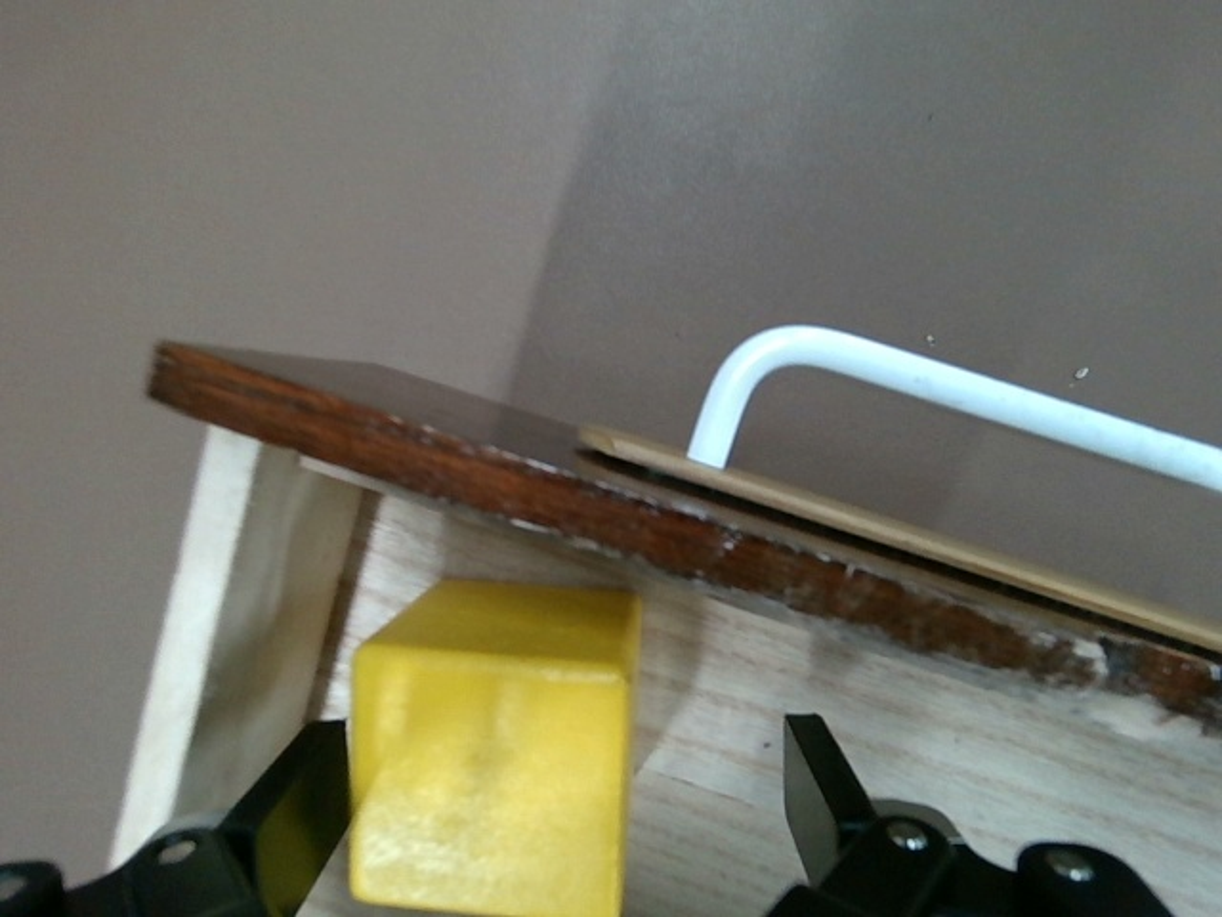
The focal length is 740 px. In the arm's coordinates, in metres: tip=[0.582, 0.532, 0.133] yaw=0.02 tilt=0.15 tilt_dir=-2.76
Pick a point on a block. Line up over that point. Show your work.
Block: pixel (493, 744)
Where the gripper would land: (567, 730)
Offset right in the image ≈ -0.007 m
Offset up in the image ≈ 0.016 m
Image right, in the arm's axes = (cos(yaw), sin(yaw)) = (cos(0.02), sin(0.02)) = (1.000, 0.020)
Image up, in the arm's axes = (-sin(yaw), cos(yaw)) = (-0.020, 1.000)
Move = offset right · image right + offset up · image up = -0.007 · (1.000, 0.020) + 0.016 · (-0.020, 1.000) = (-0.007, 0.016) m
Target = tip + move = (0.582, 0.532) + (-0.007, 0.016) = (0.575, 0.548) m
Length of the move = √((-0.007)² + 0.016²) = 0.017 m
Lined up before the move (within 0.02 m)? 0.017 < 0.02, so yes
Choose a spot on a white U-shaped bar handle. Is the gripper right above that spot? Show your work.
White U-shaped bar handle: pixel (919, 392)
Where the gripper would land: (567, 730)
Offset right in the image ≈ 0.069 m
Offset up in the image ≈ 0.076 m
Image right, in the arm's axes = (cos(yaw), sin(yaw)) = (cos(0.02), sin(0.02)) = (1.000, 0.020)
Image up, in the arm's axes = (-sin(yaw), cos(yaw)) = (-0.020, 1.000)
Move = offset right · image right + offset up · image up = 0.069 · (1.000, 0.020) + 0.076 · (-0.020, 1.000) = (0.067, 0.077) m
Target = tip + move = (0.582, 0.532) + (0.067, 0.077) = (0.649, 0.609) m
Length of the move = √(0.067² + 0.077²) = 0.102 m
Lined up (within 0.02 m)? 0.102 ≥ 0.02, so no
